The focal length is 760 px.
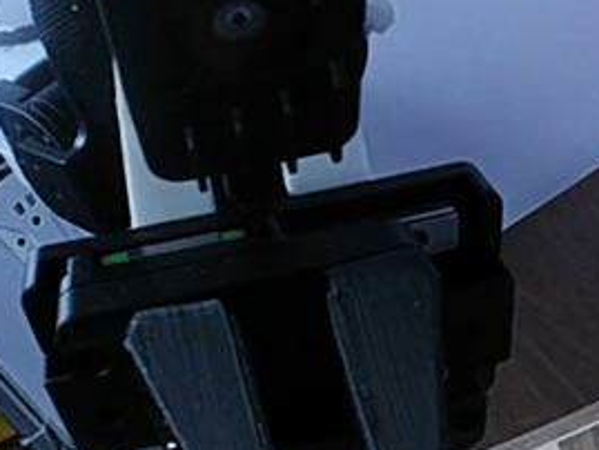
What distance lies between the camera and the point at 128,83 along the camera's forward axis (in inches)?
4.19

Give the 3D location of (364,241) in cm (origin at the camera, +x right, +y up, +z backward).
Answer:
(1.2, -0.3, -14.5)

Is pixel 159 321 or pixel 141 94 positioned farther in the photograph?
pixel 159 321

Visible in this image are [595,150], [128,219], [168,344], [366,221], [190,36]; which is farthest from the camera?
[595,150]

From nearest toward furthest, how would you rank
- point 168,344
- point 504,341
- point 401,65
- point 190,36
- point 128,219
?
point 190,36 < point 168,344 < point 504,341 < point 128,219 < point 401,65

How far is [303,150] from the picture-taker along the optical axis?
12.7 centimetres

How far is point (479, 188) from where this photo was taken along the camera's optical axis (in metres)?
0.16

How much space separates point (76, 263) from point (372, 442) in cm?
6.8

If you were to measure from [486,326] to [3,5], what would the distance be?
648mm

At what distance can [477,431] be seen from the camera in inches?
6.98

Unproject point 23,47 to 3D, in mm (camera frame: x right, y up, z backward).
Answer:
(-127, 76, -323)

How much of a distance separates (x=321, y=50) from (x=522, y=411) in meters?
0.49

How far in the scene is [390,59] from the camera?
2.420ft

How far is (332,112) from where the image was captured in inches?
4.81

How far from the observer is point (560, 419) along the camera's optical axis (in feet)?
1.57

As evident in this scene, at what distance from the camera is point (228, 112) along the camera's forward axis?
116 mm

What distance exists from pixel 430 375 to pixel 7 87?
0.765 feet

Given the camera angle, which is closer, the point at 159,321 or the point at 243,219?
the point at 159,321

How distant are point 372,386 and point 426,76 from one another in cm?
66.2

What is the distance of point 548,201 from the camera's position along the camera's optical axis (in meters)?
0.75

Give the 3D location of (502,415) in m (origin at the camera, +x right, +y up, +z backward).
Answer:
(0.150, -0.147, -0.550)

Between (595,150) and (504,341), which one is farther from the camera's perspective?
(595,150)
